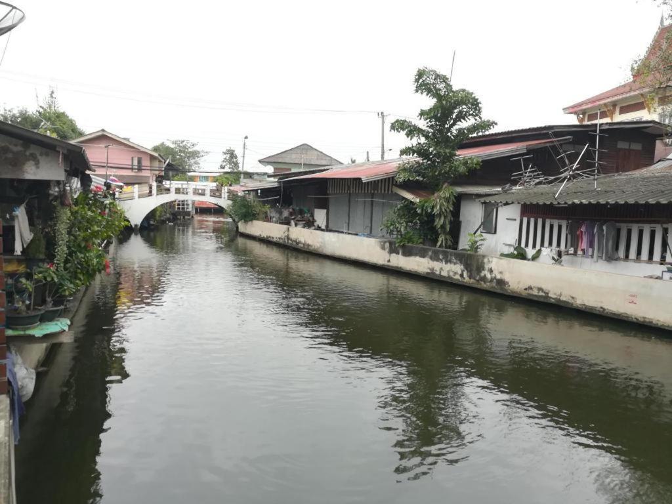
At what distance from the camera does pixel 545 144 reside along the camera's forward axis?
19.4 m

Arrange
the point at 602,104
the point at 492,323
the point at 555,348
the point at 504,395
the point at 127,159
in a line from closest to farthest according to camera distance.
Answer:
1. the point at 504,395
2. the point at 555,348
3. the point at 492,323
4. the point at 602,104
5. the point at 127,159

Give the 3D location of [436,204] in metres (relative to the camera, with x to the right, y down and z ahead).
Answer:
(3.37, -1.60, 18.38)

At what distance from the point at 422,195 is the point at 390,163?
7.60 meters

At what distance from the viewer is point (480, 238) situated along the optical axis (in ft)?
58.4

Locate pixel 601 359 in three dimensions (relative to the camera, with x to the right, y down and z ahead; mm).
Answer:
(4558, 1854, 9375)

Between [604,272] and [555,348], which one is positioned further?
[604,272]

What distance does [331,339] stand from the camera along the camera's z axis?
1020 cm

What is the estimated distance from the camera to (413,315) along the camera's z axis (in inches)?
488

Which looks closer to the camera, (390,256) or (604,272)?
(604,272)

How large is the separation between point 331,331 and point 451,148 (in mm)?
10176

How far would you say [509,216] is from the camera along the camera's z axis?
1716cm

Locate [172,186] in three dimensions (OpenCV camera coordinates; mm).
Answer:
(-11416, -4571, 38219)

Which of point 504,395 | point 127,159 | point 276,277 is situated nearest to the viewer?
point 504,395

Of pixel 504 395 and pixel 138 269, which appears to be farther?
pixel 138 269

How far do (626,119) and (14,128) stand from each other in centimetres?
2700

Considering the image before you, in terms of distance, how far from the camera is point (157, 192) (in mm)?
37812

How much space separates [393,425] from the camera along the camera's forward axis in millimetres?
6523

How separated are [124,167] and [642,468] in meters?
41.2

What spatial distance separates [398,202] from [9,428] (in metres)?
18.7

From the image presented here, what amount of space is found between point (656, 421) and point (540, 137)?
15490mm

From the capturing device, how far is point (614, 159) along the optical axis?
2039cm

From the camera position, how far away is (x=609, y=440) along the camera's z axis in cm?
634
